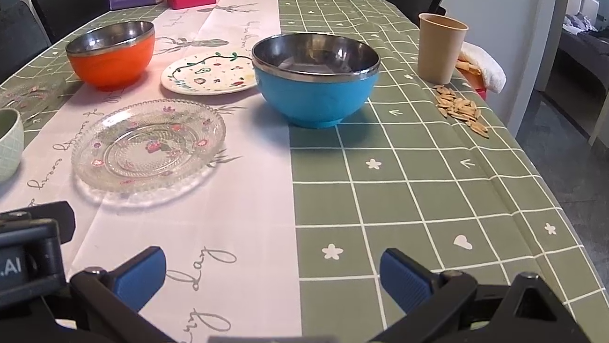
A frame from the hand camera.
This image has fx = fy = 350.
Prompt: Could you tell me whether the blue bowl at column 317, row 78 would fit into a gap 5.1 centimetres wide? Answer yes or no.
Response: no

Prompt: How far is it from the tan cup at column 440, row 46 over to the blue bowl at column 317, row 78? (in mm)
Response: About 241 millimetres.

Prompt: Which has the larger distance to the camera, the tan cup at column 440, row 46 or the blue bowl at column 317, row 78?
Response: Farther: the tan cup

